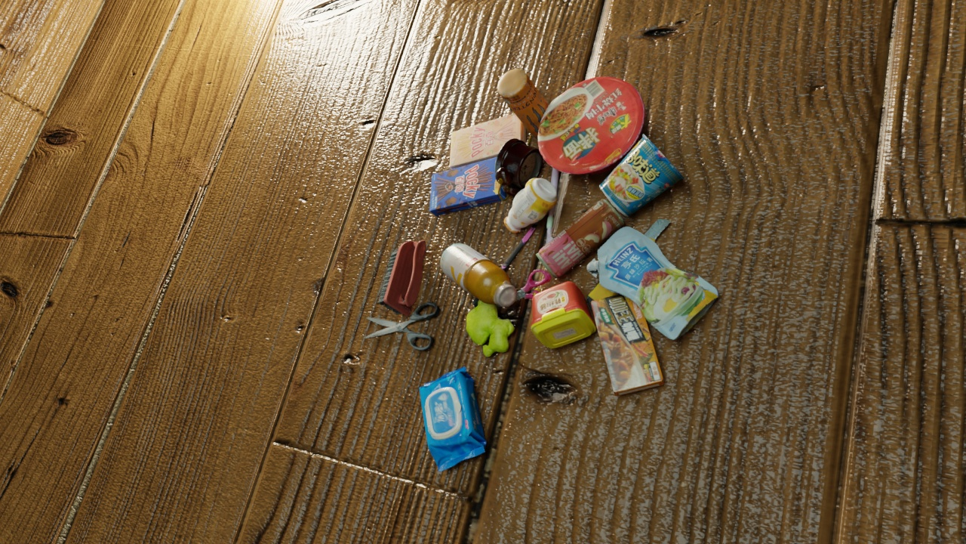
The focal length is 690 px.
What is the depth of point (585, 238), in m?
1.12
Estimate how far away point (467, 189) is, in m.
1.32
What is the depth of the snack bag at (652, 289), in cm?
105.9
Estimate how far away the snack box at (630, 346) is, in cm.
105.5
